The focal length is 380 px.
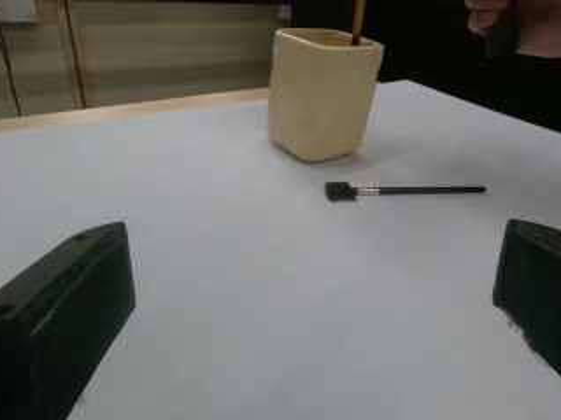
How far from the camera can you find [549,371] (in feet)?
0.67

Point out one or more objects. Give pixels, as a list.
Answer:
- thin dark-handled brush (358, 18)

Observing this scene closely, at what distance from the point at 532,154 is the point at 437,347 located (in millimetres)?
361

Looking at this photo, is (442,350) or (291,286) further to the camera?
(291,286)

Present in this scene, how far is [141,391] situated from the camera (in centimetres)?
17.1

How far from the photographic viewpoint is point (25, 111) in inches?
50.53

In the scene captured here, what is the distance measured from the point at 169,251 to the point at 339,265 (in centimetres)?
11.4

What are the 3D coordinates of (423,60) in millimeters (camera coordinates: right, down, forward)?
(432, -454, 1151)

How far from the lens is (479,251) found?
0.29 m

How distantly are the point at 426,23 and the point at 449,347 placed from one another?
114.7cm

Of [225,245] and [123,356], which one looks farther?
[225,245]

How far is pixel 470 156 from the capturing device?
43.4 centimetres

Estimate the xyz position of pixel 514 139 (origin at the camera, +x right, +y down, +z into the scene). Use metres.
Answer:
(0.307, -0.093, 0.500)

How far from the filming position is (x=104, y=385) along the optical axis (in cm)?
17.1

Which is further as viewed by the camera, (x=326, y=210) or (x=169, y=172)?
(x=169, y=172)

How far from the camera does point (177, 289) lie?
224 millimetres

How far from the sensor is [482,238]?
11.86 inches

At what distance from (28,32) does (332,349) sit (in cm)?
144.2
